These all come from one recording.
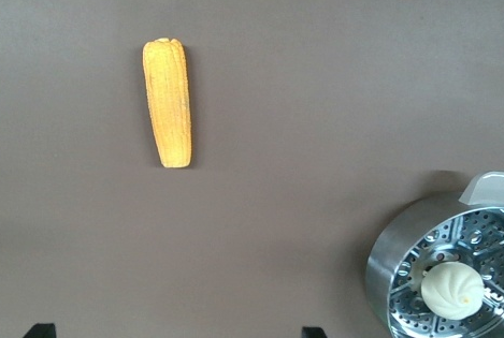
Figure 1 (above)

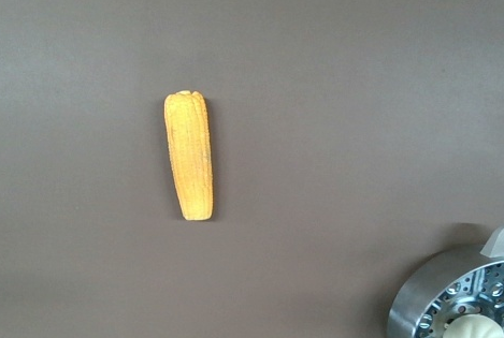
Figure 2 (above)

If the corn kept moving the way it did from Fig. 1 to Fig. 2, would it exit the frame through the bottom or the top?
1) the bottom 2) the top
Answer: 1
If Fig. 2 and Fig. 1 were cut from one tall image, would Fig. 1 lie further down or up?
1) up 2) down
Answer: 2
